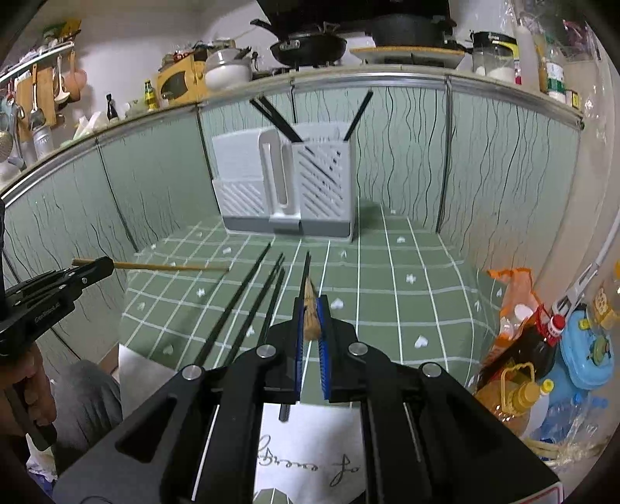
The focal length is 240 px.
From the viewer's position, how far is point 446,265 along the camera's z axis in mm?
305

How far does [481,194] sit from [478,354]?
47.7cm

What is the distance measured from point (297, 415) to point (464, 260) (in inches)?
11.90

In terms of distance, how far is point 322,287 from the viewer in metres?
0.304

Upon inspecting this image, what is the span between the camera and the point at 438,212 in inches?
23.89

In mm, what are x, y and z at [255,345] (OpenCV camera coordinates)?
(-56, 106, 239)

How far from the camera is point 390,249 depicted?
1.175 feet

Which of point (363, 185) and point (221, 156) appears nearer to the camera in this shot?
point (221, 156)

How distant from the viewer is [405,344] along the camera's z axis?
221 mm

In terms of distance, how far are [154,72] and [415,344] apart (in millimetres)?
1679

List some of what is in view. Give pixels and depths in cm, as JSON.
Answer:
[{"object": "holder", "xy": [286, 185], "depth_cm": 35.6}]

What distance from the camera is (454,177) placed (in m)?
0.523

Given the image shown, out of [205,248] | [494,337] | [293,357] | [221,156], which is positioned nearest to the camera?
[293,357]

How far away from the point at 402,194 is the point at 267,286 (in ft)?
1.655

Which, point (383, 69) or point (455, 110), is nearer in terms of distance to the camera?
point (455, 110)

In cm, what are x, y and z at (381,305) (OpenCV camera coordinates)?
(8.8, 6.8, 27.0)

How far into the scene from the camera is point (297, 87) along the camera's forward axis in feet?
1.930

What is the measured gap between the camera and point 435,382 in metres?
0.055
